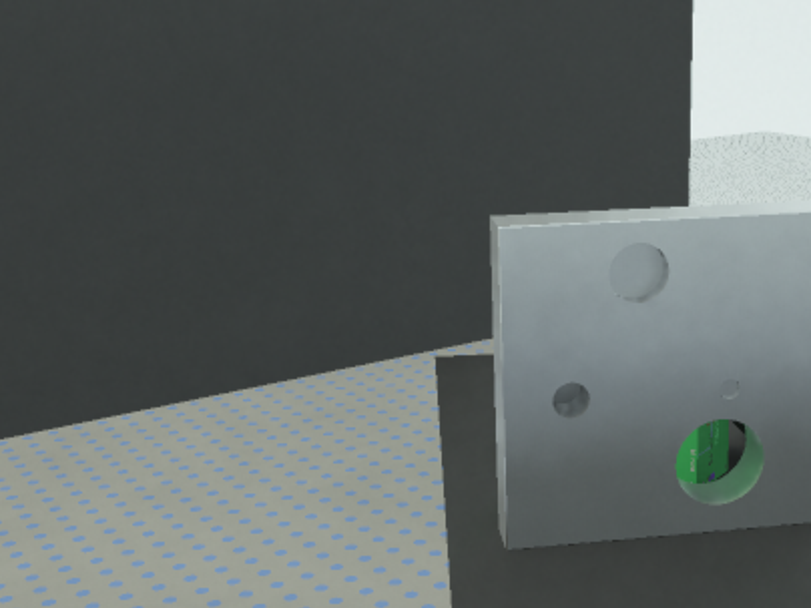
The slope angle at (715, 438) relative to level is 90 deg.
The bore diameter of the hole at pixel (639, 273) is 2.3cm.
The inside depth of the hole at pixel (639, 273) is 0.8cm.
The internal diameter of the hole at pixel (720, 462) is 3.7cm.
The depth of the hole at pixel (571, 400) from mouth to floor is 1.8cm.
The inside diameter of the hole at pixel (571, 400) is 1.5cm.
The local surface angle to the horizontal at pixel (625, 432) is 90 deg.
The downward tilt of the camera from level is 15 deg.
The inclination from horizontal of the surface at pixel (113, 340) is 90 deg.
